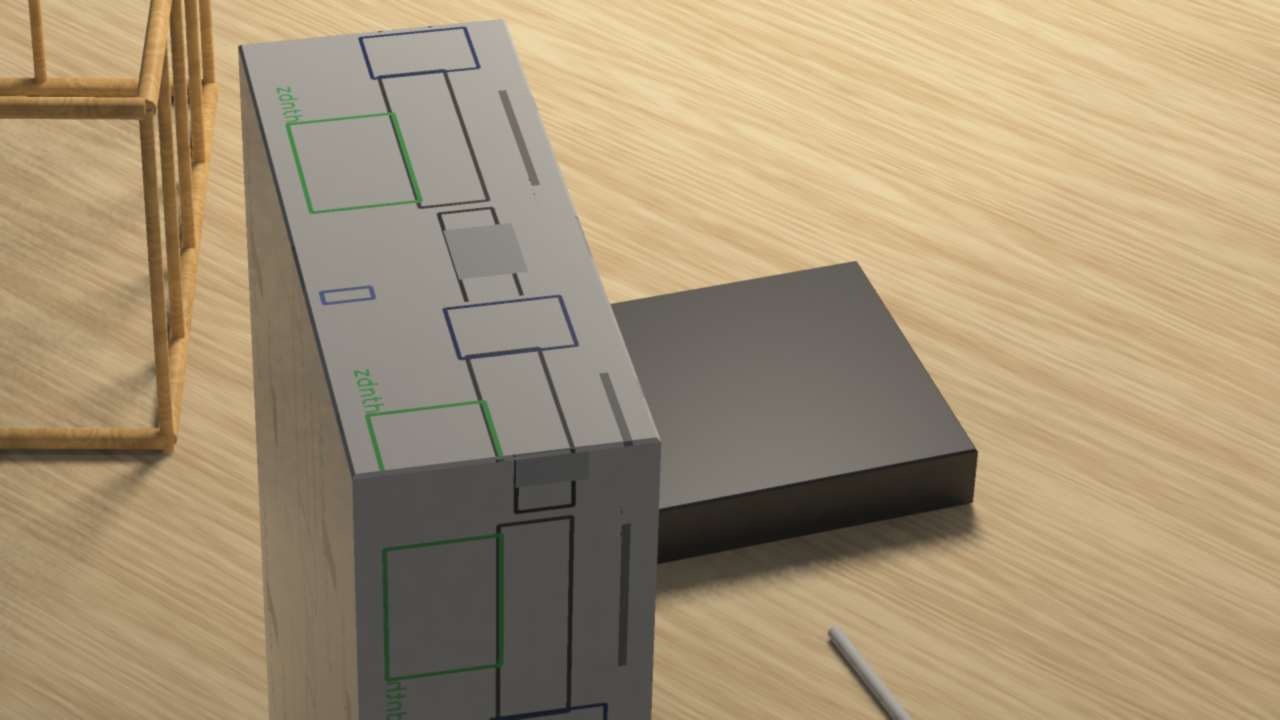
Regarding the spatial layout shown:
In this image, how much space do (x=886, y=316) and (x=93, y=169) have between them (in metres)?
0.27

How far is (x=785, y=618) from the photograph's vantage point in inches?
41.54

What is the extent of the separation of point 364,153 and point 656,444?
119 millimetres

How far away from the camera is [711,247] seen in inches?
47.10

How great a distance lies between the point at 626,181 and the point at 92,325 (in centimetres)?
18.3

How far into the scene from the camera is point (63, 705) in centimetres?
101.9

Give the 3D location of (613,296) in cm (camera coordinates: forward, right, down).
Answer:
(117.4, -0.8, -2.0)

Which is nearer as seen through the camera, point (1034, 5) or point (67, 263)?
point (67, 263)

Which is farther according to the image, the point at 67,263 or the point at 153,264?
the point at 67,263

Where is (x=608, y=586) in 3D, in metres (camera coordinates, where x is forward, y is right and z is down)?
(0.777, -0.006, 0.047)

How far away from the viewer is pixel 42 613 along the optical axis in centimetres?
104.9

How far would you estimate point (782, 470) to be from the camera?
3.526 ft

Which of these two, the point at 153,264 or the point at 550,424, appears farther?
the point at 153,264

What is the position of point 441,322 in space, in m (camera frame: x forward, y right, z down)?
(0.786, -0.041, -0.008)

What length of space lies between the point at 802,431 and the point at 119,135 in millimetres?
280

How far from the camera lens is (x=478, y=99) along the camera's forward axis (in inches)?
33.61

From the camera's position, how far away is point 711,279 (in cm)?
118.3

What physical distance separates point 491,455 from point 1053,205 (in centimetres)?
50.0

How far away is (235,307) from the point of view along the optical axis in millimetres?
1165

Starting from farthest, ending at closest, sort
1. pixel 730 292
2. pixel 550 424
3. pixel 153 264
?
1. pixel 730 292
2. pixel 153 264
3. pixel 550 424

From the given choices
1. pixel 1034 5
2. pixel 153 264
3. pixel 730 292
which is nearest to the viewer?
pixel 153 264

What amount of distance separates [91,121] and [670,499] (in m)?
0.29

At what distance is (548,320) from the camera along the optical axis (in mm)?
788
